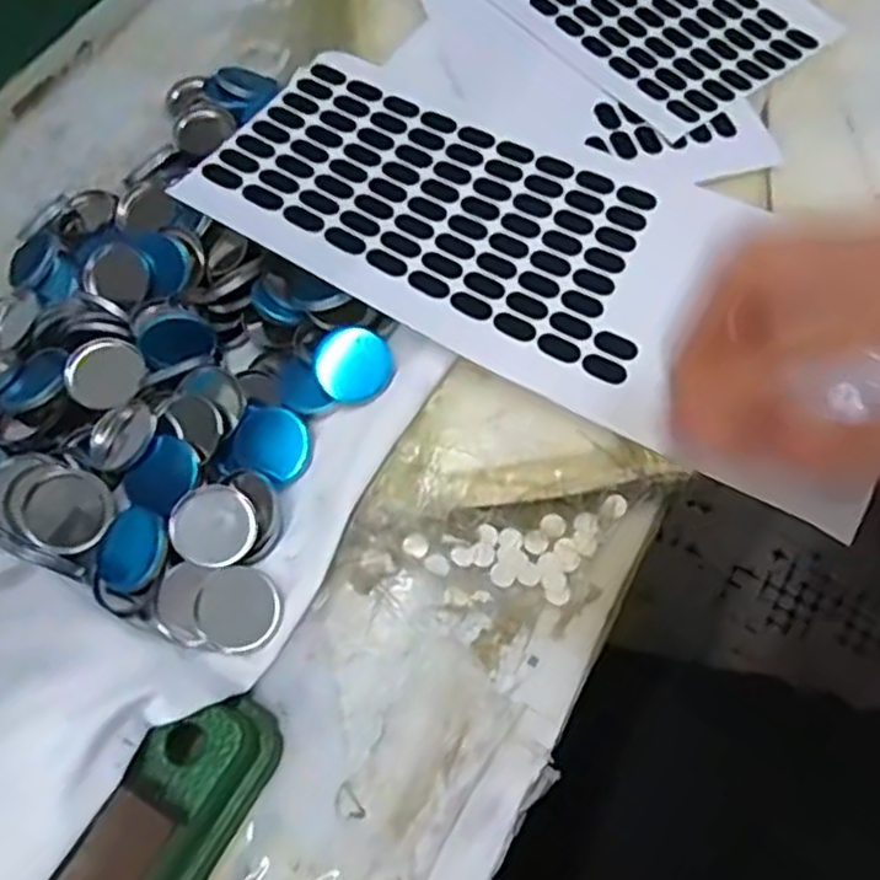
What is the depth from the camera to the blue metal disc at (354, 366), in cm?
31.8
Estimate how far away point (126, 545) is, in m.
0.30
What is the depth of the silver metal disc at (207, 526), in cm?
30.3
